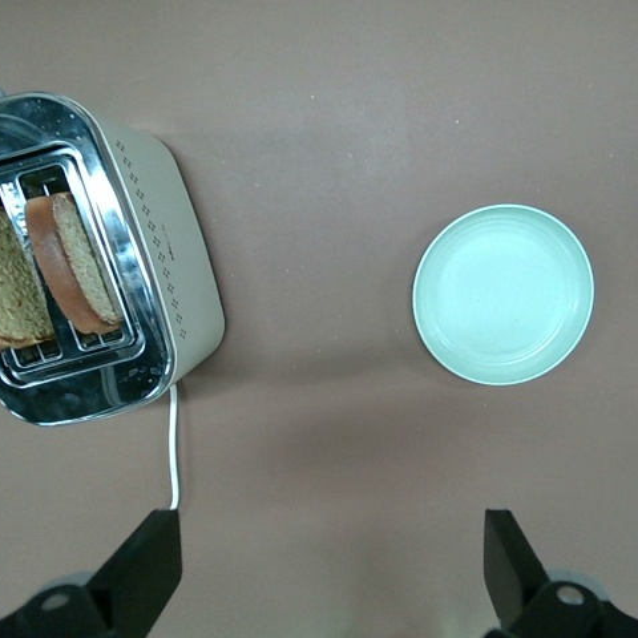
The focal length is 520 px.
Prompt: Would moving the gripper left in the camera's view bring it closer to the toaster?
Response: yes

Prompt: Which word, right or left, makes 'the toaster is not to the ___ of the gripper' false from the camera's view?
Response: left

